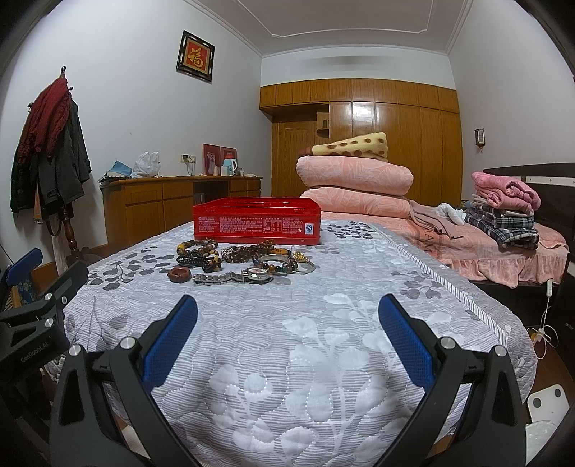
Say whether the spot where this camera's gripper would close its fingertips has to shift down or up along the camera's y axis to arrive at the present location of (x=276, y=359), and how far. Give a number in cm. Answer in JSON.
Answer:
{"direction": "down", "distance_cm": 4.5}

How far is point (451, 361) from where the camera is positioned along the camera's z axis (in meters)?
0.050

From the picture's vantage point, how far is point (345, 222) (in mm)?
625

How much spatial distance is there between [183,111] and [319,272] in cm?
267.9

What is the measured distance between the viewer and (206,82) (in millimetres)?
2290

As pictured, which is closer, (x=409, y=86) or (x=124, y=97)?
(x=124, y=97)

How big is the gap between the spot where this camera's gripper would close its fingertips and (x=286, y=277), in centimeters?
13.8

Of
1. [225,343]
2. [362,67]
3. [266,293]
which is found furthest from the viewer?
[362,67]

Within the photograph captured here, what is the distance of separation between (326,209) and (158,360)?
1.161 metres

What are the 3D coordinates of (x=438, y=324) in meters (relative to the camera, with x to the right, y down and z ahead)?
(0.133, 0.078, 0.150)

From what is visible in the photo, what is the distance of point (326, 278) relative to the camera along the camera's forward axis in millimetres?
265

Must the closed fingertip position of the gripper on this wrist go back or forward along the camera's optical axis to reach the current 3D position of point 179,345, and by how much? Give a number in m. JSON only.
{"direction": "back", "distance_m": 0.045}

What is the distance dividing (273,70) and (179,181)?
3.168 m

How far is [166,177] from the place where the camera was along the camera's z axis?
1623mm

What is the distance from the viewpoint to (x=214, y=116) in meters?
2.610

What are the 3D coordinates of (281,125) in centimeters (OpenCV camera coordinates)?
(-13.5, -219.8, 403.7)

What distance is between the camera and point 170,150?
2.074 metres

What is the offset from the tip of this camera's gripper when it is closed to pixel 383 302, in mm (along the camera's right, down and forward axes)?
(49, -1, -23)

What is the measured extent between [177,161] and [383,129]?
3.005 m

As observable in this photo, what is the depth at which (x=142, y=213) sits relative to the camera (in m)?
1.454

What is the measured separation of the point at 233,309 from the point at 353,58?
14.071ft

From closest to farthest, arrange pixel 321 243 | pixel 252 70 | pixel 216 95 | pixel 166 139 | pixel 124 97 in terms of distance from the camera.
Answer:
pixel 321 243, pixel 124 97, pixel 166 139, pixel 216 95, pixel 252 70

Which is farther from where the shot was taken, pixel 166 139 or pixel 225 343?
pixel 166 139

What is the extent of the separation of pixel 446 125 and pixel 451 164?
656mm

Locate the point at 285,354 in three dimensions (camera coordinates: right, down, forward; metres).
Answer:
(-0.002, 0.080, 0.134)

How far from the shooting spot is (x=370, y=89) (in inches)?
113.16

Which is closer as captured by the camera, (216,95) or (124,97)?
(124,97)
